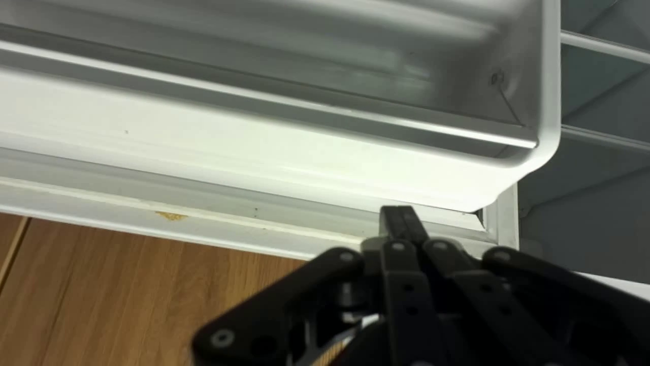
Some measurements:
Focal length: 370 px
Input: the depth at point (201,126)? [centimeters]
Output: It's 21 centimeters away.
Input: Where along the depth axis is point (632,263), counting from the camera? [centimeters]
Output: 69 centimeters, roughly.
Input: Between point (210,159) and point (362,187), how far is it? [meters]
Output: Best guess: 0.10 meters.
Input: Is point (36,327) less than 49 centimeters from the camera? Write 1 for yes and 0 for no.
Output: 1
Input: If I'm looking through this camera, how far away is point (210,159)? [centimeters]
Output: The camera is 24 centimeters from point (210,159).
